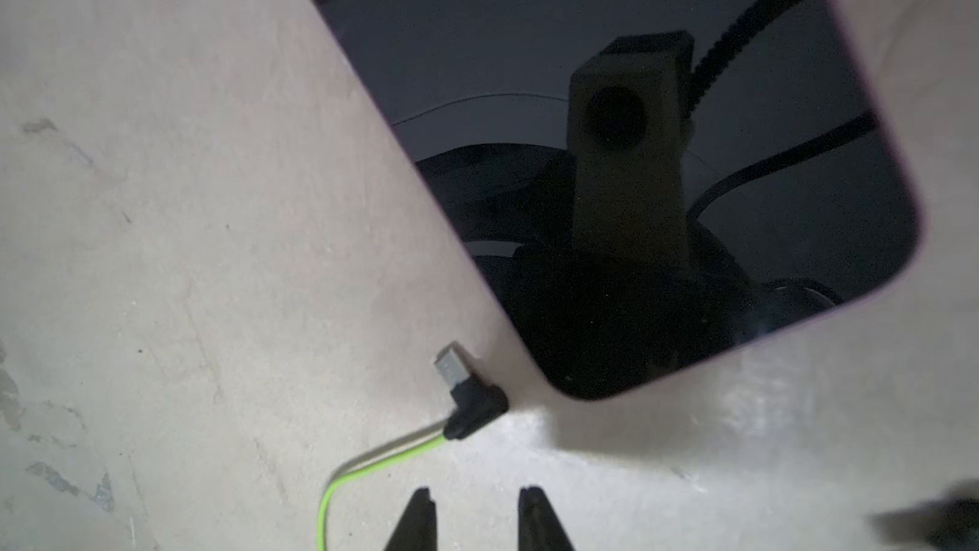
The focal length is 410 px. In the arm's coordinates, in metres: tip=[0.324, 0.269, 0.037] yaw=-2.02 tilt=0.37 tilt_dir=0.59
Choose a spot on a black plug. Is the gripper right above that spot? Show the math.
Black plug: at (482, 402)
Spot straight below the gripper: (506, 453)
Offset right in the image ≈ -0.006 m
Offset up in the image ≈ 0.016 m
Image right, in the arm's axes = (cos(yaw), sin(yaw)) = (cos(-2.02), sin(-2.02)) = (-0.434, -0.901)
Image up, in the arm's axes = (-sin(yaw), cos(yaw)) = (0.901, -0.434)
Move = offset right * image right + offset up * image up = -0.006 * (-0.434, -0.901) + 0.016 * (0.901, -0.434) = (0.017, -0.002) m
New position = tip + move = (0.324, 0.269) + (0.017, -0.002) = (0.341, 0.267) m
Distance to move = sqrt(0.017^2 + (-0.002)^2) = 0.017 m
Lined up (within 0.02 m)? 0.017 < 0.02, so yes
